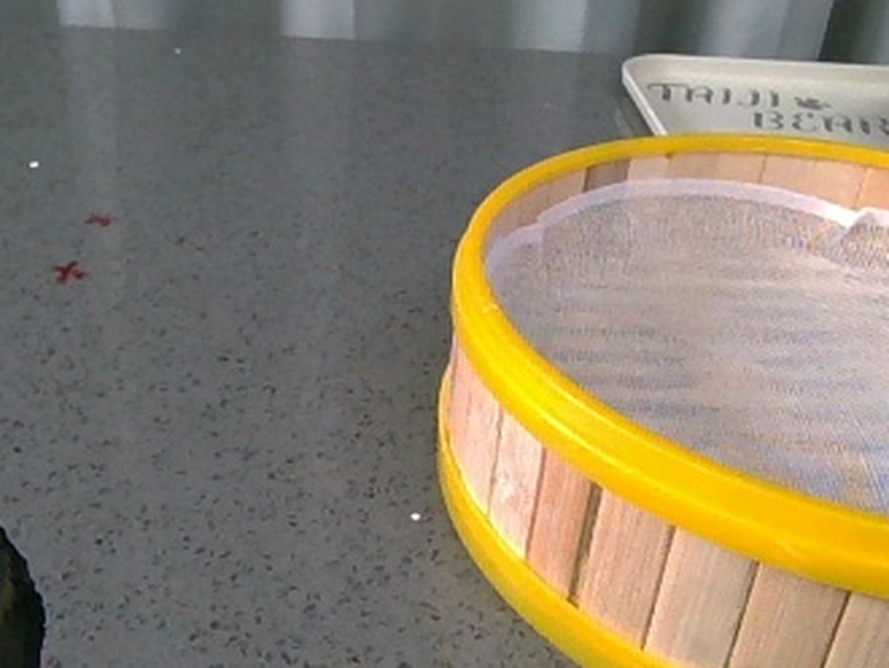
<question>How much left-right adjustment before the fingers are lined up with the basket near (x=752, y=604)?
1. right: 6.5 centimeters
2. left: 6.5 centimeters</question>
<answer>1</answer>
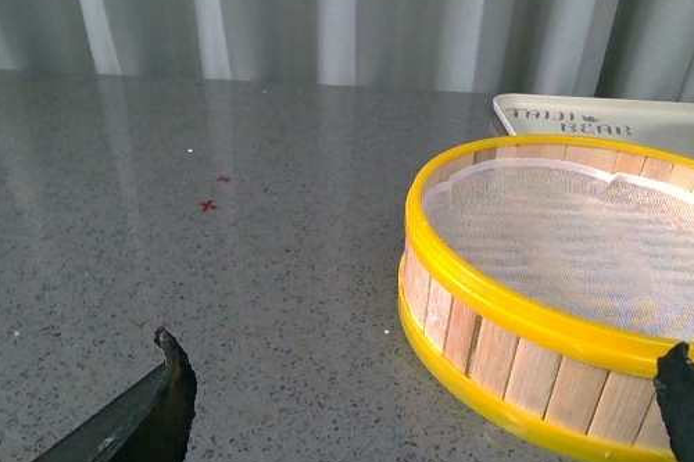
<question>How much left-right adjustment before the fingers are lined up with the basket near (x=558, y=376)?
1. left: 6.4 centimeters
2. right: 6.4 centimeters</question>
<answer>2</answer>
